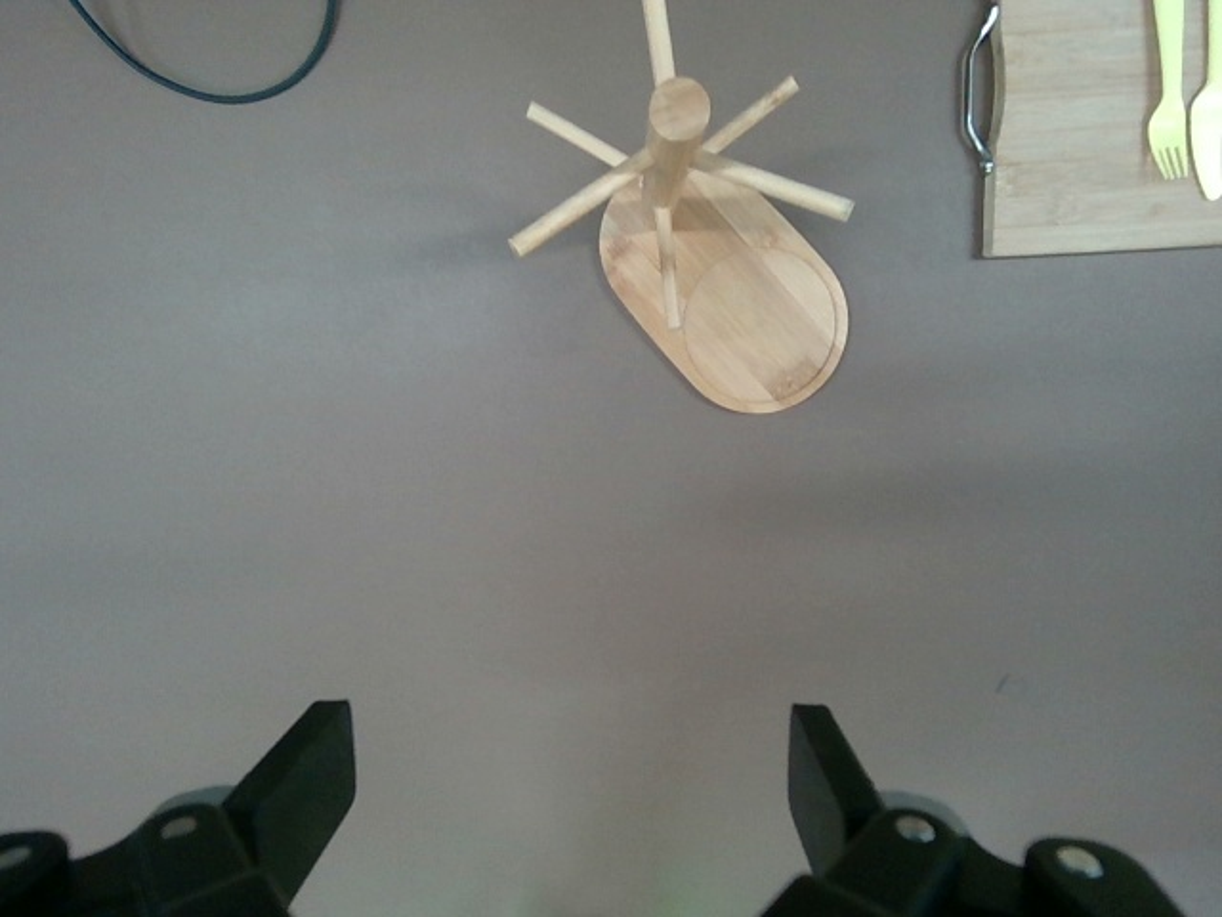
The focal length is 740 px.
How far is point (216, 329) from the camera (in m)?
0.593
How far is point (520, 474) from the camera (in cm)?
61.1
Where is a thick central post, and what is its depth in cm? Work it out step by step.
Position in the image: (680, 109)
Opposite edges: (647, 140), (700, 144)
Apparent span = √((700 − 647)² + (144 − 140)²) = 53 px
Physical span ≈ 2.2 cm
Distance from the camera = focal length × physical span ÷ apparent span = 740 × 2.2 ÷ 53 = 30.7 cm
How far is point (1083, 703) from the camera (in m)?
0.640
